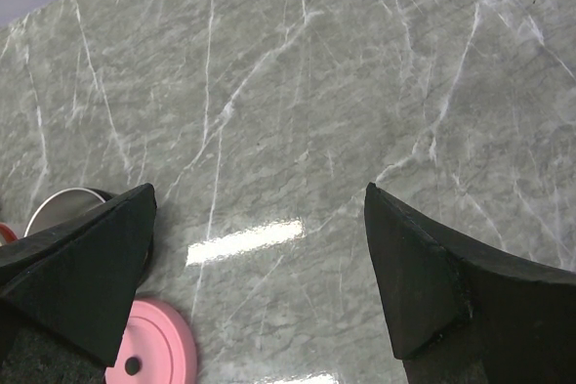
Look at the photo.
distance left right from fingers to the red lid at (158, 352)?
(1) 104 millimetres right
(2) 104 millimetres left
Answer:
2
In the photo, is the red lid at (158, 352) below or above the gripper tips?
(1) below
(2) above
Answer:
1
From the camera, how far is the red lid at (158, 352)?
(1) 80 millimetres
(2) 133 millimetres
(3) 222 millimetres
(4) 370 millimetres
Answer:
4
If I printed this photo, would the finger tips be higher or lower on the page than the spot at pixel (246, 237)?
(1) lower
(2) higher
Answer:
2
